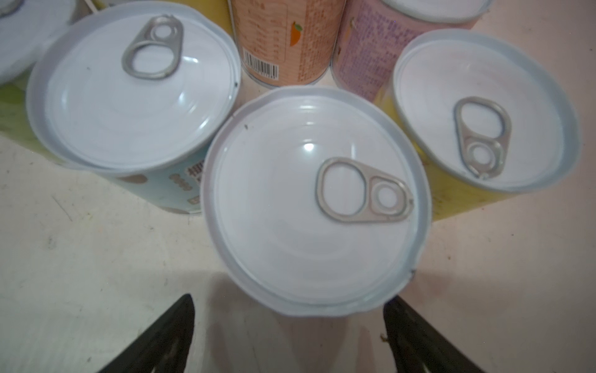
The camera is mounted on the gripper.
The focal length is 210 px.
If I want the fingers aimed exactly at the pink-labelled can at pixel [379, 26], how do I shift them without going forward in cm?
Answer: The planar move that aligns the end effector with the pink-labelled can at pixel [379, 26] is 5.2 cm to the right and 10.9 cm up.
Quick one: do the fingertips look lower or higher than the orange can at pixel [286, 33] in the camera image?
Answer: In the camera image, the fingertips appear lower than the orange can at pixel [286, 33].
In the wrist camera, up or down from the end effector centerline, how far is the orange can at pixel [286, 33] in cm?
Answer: From the hand camera's perspective, the orange can at pixel [286, 33] is offset from the gripper centerline by 10.7 cm up.
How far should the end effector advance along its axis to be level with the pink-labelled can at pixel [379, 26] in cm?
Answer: The approach depth from the fingertips to the pink-labelled can at pixel [379, 26] is about 7.3 cm.
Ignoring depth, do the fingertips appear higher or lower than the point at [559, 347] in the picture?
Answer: The fingertips are higher in the picture.
